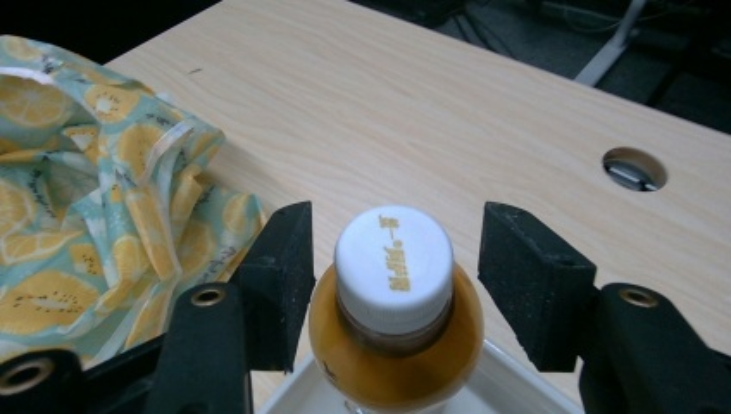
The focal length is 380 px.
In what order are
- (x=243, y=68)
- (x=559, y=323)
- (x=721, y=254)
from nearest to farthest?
1. (x=559, y=323)
2. (x=721, y=254)
3. (x=243, y=68)

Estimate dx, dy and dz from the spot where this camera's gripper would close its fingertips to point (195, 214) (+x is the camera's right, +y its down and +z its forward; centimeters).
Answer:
(-13.1, -0.1, 15.7)

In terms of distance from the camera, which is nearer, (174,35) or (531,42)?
(174,35)

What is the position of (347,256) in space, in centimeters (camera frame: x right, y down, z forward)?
(-0.4, 1.1, 8.3)

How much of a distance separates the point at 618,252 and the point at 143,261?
31.1 cm

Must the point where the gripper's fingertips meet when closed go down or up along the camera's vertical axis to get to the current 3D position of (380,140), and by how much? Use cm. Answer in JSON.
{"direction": "up", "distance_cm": 6.8}

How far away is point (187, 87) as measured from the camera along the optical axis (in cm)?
42.0

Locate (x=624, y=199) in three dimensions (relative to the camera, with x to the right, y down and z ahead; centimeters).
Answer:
(20.8, -0.6, 29.8)

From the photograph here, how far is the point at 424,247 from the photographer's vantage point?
8.3 cm

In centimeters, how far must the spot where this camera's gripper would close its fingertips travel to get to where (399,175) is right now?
21.7

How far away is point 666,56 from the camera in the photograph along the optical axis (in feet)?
4.61

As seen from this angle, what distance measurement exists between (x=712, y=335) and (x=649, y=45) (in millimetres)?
1659

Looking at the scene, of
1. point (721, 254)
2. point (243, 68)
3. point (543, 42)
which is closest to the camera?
point (721, 254)

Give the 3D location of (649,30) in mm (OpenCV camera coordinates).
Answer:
(1149, -713, 1503)

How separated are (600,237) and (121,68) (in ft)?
1.76

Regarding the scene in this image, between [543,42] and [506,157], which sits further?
[543,42]

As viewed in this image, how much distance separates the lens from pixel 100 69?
11.06 inches

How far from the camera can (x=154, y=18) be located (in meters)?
1.18

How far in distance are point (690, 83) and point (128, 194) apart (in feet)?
5.72

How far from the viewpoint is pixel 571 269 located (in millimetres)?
70

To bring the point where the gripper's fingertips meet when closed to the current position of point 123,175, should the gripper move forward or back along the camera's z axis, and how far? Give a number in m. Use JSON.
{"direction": "forward", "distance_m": 0.088}

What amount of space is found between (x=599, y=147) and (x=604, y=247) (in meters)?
0.10

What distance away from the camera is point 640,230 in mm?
281

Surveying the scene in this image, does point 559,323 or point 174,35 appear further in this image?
point 174,35

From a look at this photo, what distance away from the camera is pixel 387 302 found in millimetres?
76

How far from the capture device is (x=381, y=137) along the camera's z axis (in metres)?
0.35

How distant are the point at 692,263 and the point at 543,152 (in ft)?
0.44
